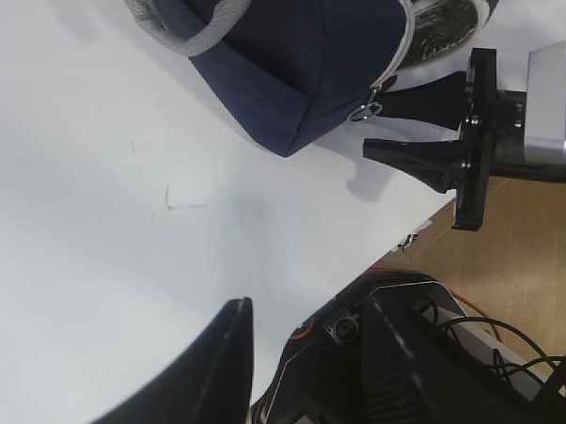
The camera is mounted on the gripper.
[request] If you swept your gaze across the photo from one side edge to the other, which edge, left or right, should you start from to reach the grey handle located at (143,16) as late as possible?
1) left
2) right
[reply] 2
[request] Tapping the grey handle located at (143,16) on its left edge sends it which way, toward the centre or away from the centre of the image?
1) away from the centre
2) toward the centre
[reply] 2
